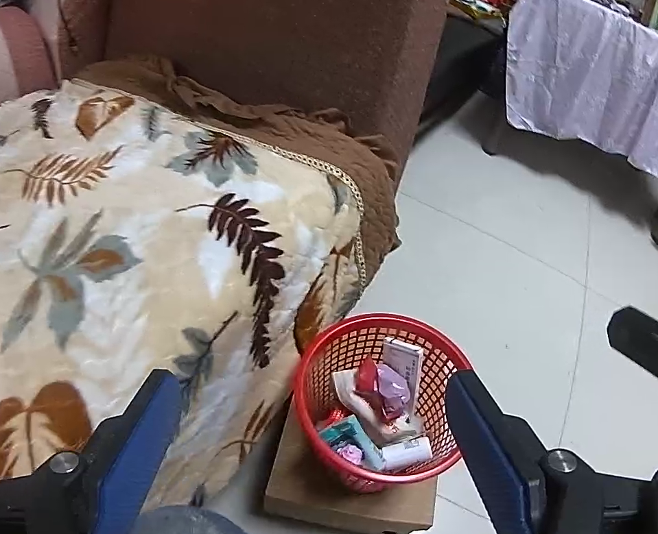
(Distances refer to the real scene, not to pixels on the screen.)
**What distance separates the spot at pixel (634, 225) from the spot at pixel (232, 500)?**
Somewhere around 1.800 meters.

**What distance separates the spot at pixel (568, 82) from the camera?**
Close to 1.301 meters.

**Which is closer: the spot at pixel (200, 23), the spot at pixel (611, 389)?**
the spot at pixel (200, 23)

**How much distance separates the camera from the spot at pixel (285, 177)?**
Somewhere near 0.501 meters.

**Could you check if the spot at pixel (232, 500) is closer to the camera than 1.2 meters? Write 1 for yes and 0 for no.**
1

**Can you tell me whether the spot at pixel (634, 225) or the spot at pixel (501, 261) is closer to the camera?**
Should be the spot at pixel (501, 261).

